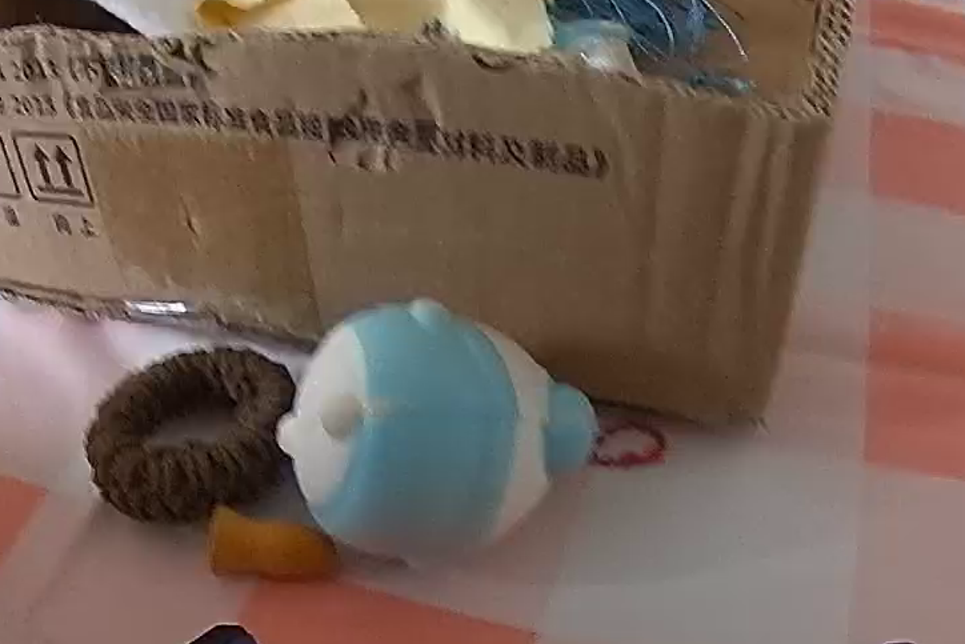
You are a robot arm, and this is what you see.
Look at the blue-white toy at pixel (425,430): is the cardboard box at pixel (269,183) to its left or its right in the photo?
Options: right | left
left
Which direction in the image, down or up, should the cardboard box at pixel (269,183) be moved toward the blue-white toy?
Options: up | down
down
Does the blue-white toy have a width above 3 centimeters?
Options: No | Yes
Yes
